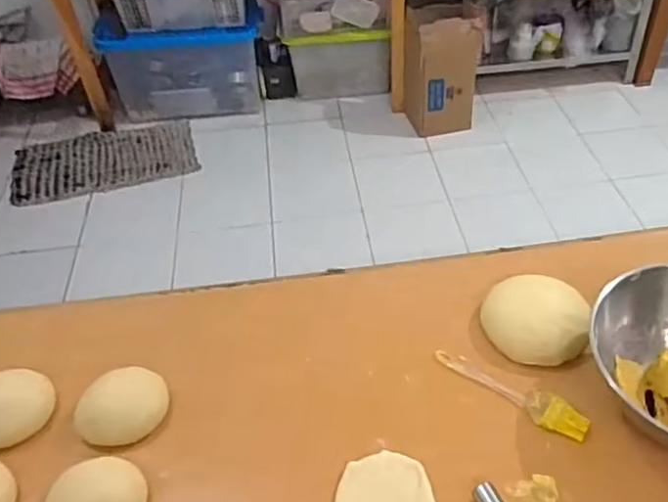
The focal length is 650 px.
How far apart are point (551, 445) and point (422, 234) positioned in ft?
4.550

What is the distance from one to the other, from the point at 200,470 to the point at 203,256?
1.360m

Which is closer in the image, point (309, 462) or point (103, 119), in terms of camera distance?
point (309, 462)

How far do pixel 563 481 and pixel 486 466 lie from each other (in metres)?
0.085

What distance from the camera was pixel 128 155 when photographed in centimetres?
248.3

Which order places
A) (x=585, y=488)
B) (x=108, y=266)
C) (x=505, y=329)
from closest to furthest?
(x=585, y=488) < (x=505, y=329) < (x=108, y=266)

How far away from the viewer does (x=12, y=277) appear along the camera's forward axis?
2086mm

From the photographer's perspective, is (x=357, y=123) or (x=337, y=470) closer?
(x=337, y=470)

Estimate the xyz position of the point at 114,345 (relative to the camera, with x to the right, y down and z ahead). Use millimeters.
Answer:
(-276, 121, 884)

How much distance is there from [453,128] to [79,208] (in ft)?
4.332

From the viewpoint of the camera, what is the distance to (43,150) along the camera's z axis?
2488 mm

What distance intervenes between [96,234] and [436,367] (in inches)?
65.43

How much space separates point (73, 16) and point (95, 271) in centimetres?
92.1

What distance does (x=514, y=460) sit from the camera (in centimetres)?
71.5

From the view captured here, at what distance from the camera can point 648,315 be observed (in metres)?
0.752

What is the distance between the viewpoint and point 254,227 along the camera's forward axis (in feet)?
7.083

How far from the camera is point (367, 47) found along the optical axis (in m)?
2.554

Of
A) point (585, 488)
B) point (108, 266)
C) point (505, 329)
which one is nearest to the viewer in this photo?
point (585, 488)

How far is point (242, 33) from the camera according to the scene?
2.531 m

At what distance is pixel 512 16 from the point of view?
2668 millimetres

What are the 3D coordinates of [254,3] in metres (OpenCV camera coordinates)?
(-0.300, -0.960, 2.563)

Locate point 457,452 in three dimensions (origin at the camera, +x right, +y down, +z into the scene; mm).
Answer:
(140, 228, 733)

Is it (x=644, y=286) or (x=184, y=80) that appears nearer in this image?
(x=644, y=286)
